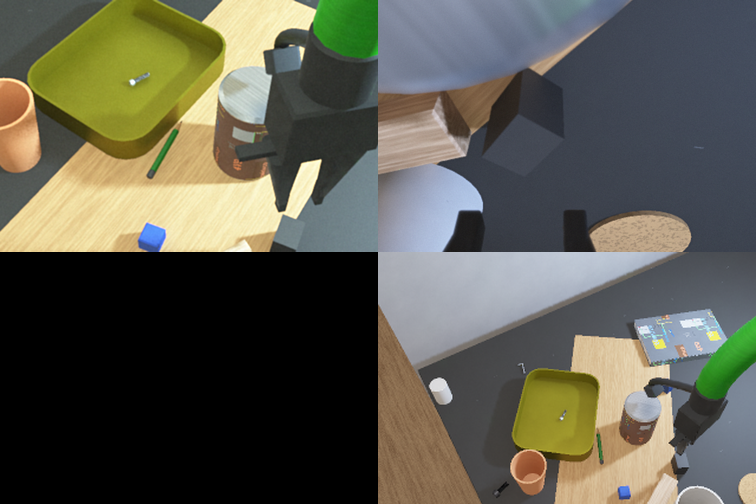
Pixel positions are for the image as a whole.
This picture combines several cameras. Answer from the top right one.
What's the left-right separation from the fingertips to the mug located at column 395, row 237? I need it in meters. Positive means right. -0.070
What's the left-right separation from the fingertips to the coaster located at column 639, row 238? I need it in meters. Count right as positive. 0.078
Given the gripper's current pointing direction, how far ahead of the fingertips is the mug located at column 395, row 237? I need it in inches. 1.1
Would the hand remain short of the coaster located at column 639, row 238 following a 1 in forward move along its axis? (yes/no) yes
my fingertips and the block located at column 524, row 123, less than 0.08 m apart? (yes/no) yes
